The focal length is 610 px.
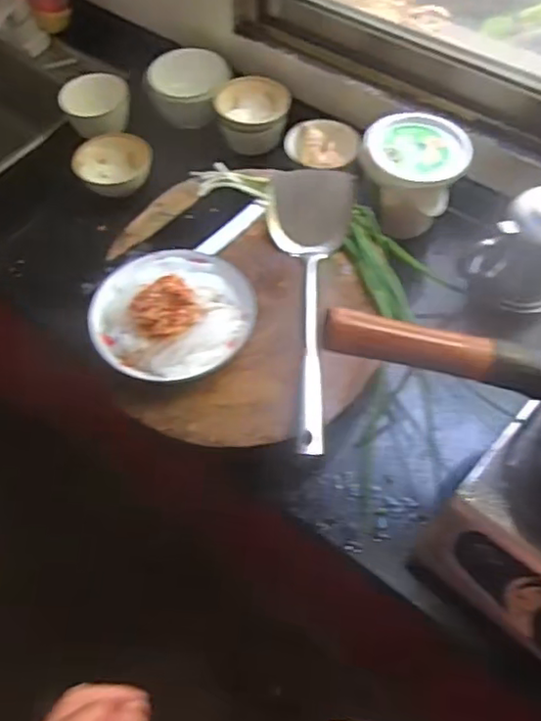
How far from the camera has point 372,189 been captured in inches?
32.84

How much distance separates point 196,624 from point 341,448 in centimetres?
107.6

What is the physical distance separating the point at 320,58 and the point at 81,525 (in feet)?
4.05

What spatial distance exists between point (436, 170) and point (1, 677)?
136.9cm

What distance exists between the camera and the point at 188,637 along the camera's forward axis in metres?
1.54

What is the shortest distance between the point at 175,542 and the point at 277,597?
1.015 ft

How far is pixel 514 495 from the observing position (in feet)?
1.98

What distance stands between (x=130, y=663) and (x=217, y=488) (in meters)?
0.50

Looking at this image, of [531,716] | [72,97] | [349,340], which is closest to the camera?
[349,340]

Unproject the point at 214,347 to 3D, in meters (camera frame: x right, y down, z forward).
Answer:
(-0.064, -0.014, 0.694)

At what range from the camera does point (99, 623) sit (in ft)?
4.90

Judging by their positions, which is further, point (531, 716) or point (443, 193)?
point (531, 716)

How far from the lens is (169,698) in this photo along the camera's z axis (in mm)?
1479

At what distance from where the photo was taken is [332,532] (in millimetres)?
672

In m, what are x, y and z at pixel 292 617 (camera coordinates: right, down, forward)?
(0.055, 0.666, 1.549)

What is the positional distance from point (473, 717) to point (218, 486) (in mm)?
817

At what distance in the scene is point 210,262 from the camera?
748mm

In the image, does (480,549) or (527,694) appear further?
(527,694)

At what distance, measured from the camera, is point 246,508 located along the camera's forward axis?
1.68 m

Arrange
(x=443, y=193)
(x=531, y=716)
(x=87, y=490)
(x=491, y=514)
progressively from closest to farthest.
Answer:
(x=491, y=514), (x=443, y=193), (x=531, y=716), (x=87, y=490)

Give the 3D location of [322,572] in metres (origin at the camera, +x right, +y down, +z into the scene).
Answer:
(0.133, 0.550, 1.561)

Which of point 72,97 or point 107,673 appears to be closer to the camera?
point 72,97

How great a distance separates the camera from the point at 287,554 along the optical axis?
5.345ft
